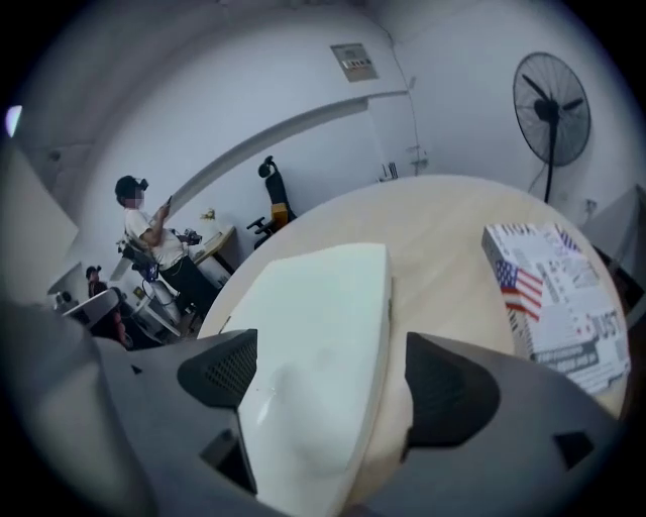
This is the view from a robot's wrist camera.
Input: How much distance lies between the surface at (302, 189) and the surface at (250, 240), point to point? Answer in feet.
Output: 3.2
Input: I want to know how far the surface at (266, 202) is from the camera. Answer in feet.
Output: 5.8
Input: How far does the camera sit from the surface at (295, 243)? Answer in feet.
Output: 1.8
